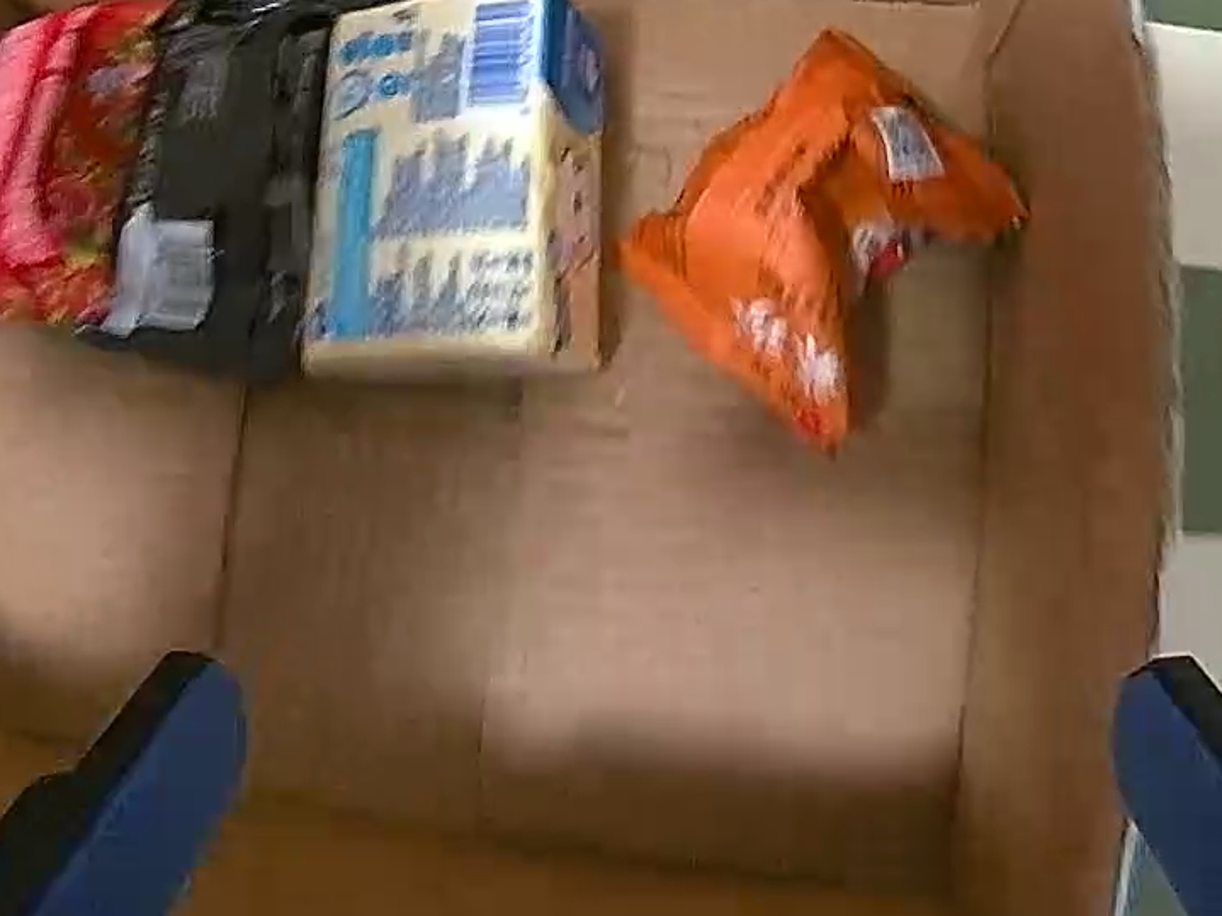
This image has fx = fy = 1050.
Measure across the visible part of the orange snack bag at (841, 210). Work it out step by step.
Actual size ≈ 7.7 cm
Opposite edges: (713, 364), (930, 105)
Apparent size = √((930 − 713)² + (364 − 105)²) = 338 px
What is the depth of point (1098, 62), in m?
0.177
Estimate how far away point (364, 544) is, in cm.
26.2
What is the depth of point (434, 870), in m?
0.216
